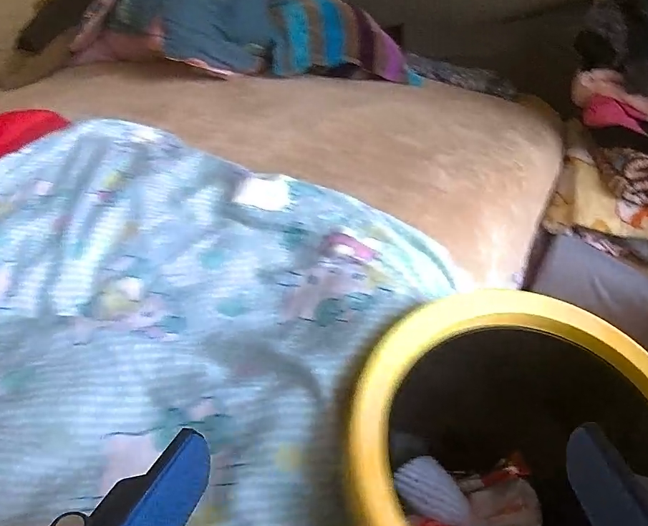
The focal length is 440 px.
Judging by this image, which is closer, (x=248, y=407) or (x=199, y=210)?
(x=248, y=407)

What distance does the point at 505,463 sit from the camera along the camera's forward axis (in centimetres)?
37.4

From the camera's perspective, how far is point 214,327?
1.013 ft

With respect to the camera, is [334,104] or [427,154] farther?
[334,104]

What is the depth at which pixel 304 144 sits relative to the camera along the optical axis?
2.164 feet

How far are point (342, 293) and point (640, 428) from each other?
26.5 cm

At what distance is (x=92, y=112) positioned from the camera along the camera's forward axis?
0.818 metres

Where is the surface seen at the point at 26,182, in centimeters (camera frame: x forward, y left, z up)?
(46.6, 38.4, 11.3)

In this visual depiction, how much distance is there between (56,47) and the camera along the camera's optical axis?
118.7cm

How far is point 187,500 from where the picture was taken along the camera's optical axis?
3.63 inches

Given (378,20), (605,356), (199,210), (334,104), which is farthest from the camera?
(378,20)

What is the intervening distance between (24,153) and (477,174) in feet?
2.158

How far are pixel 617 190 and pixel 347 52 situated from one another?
73.0 cm

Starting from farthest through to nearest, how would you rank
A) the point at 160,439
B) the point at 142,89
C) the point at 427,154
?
1. the point at 142,89
2. the point at 427,154
3. the point at 160,439

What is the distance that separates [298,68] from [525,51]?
2.573ft

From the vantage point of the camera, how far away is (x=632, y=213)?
31.00 inches

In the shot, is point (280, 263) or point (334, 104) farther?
point (334, 104)

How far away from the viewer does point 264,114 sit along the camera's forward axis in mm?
783

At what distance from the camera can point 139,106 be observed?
0.832 m

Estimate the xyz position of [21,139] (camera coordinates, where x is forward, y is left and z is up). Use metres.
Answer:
(0.566, 0.489, 0.211)

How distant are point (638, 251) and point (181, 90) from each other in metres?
1.106

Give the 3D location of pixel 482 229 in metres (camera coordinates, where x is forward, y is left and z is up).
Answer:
(0.526, -0.196, 0.045)

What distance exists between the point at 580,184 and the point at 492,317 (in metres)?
0.735
